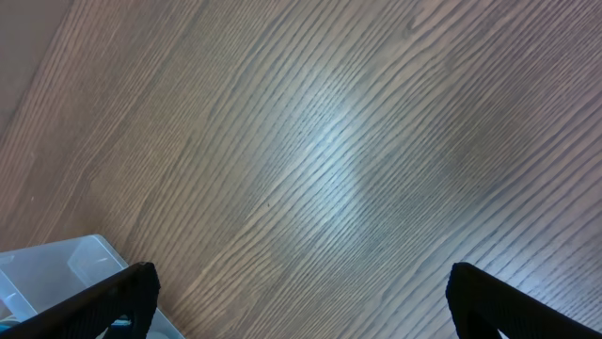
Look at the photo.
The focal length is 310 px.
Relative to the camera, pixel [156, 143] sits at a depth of 0.397 metres.
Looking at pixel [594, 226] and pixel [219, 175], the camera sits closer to pixel [594, 226].
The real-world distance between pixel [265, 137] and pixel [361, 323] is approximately 0.233 metres.
